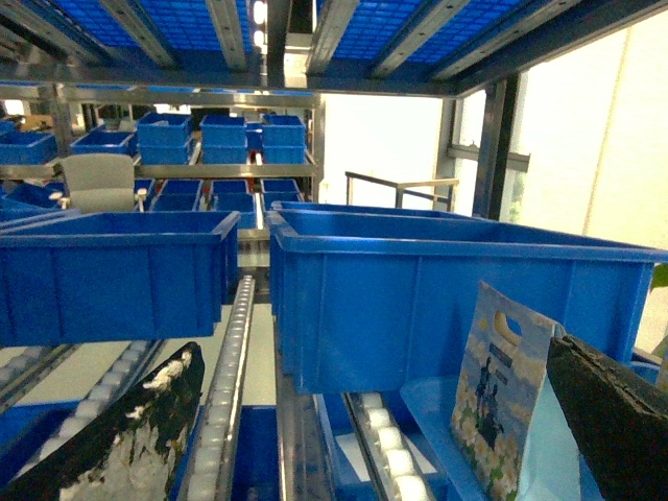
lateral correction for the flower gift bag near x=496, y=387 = Right by 4.5 inches
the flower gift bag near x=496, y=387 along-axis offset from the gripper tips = 6.3 inches
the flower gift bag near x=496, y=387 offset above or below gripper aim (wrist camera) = Down by 7.4 inches
